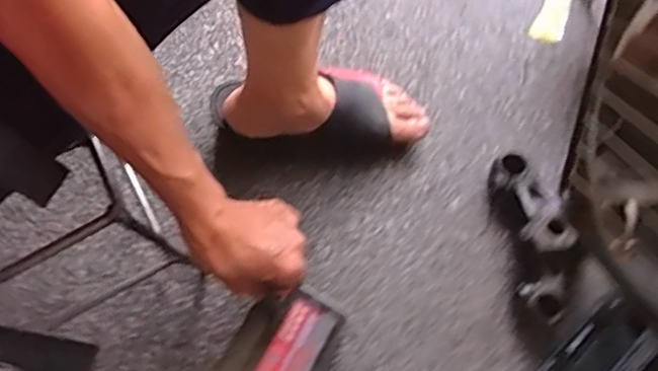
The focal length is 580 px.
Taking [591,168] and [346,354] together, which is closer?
[591,168]

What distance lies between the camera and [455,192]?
2.204 feet

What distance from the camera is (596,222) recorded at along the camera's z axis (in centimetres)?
44.6

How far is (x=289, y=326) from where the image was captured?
0.537 meters

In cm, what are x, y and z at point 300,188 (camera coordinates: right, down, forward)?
(-3.4, 0.3, 67.5)

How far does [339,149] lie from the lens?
2.252 ft

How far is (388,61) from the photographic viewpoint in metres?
0.718

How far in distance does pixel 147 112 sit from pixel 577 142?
32.4 cm

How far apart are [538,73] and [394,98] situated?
19.7 cm

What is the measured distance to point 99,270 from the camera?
643mm

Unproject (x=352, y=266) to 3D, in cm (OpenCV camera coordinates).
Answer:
(2.7, 9.0, 64.7)

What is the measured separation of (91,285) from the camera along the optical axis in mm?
639

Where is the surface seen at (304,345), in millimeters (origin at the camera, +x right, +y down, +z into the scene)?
(-23, 149, 537)

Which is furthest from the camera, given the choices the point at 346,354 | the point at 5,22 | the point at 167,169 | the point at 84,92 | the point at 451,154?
the point at 451,154

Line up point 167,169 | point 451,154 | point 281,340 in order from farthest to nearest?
point 451,154, point 281,340, point 167,169

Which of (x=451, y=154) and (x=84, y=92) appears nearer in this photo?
(x=84, y=92)

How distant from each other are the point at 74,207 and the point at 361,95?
0.353 metres

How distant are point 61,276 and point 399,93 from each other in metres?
0.431

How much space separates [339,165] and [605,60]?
33.1 centimetres

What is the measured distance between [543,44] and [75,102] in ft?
1.889

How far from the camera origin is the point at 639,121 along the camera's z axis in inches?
14.78

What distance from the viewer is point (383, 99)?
0.658m

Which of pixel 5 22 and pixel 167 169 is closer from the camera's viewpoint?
pixel 5 22
